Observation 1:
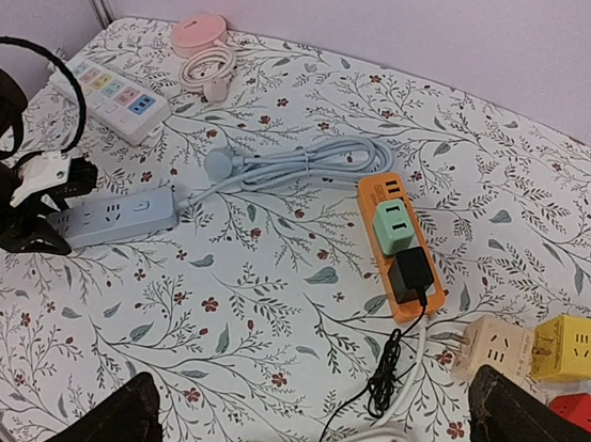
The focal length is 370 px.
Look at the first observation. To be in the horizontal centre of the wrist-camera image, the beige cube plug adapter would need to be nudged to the left.
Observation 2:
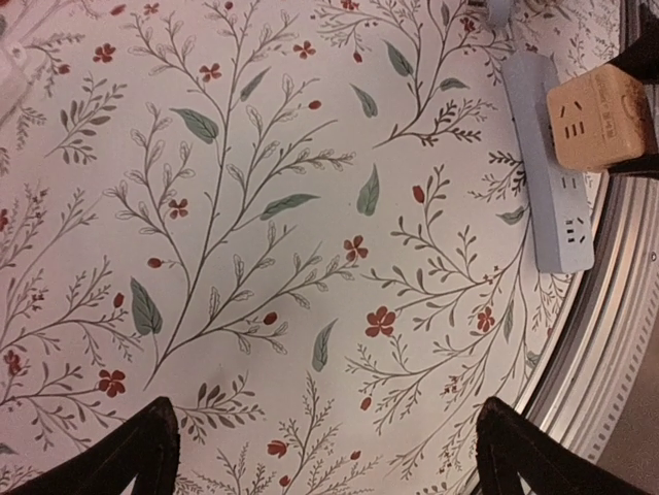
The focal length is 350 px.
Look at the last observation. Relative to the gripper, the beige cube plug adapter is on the right.
